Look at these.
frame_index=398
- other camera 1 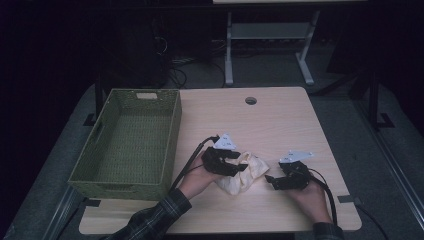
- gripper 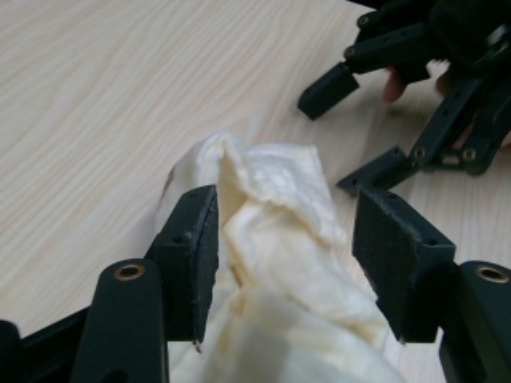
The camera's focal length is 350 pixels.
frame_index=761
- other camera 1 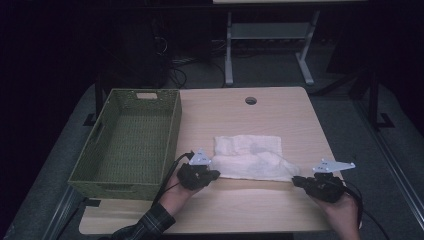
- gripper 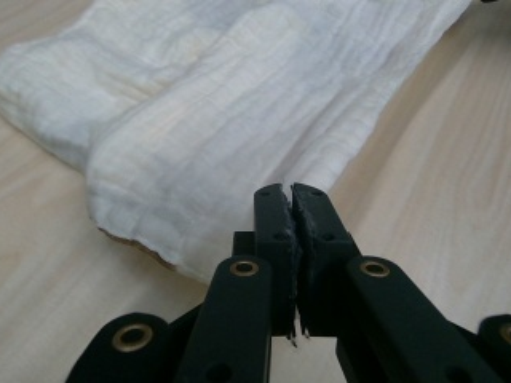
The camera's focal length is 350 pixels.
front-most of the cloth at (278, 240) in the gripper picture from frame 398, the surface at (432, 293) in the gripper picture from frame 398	the surface at (432, 293) in the gripper picture from frame 398
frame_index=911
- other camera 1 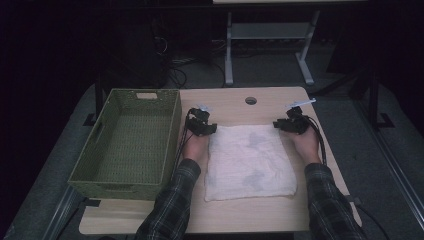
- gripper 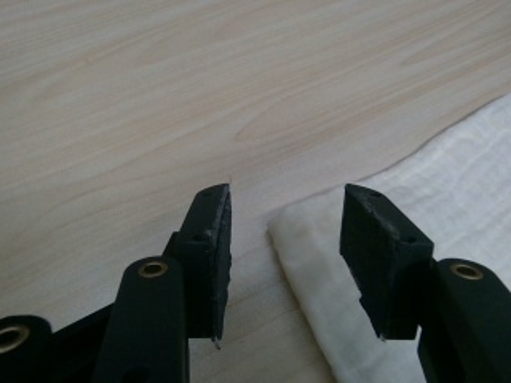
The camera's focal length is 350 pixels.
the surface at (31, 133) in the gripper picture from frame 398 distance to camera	222 millimetres
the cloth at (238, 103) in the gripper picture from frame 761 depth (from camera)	183 millimetres
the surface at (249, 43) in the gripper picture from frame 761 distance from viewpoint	201 millimetres
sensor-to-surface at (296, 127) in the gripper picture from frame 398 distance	247 millimetres
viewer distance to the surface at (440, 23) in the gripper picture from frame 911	198 millimetres
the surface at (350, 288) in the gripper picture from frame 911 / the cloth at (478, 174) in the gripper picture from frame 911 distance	79 millimetres
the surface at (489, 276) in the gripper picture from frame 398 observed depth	65 millimetres
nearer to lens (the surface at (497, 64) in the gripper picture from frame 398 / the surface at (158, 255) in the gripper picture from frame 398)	the surface at (158, 255) in the gripper picture from frame 398
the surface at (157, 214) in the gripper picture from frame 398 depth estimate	178 millimetres
